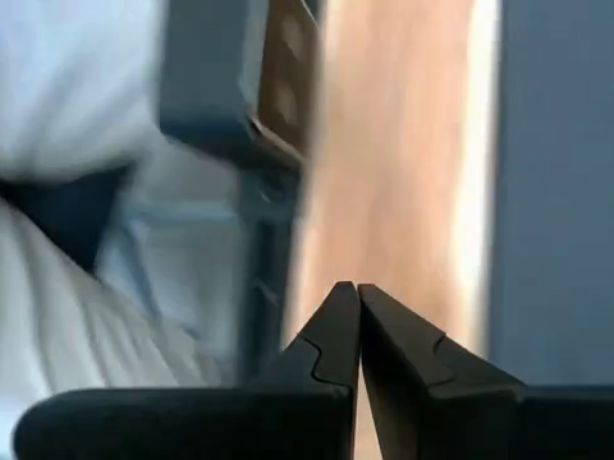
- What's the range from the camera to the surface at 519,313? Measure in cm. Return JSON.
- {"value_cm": 12.6}
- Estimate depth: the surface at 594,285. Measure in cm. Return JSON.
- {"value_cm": 12.1}
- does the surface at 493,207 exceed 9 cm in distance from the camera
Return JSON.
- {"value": true}
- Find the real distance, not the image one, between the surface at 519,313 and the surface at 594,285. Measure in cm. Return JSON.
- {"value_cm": 2.3}
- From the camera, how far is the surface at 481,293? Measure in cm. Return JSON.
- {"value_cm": 12.7}
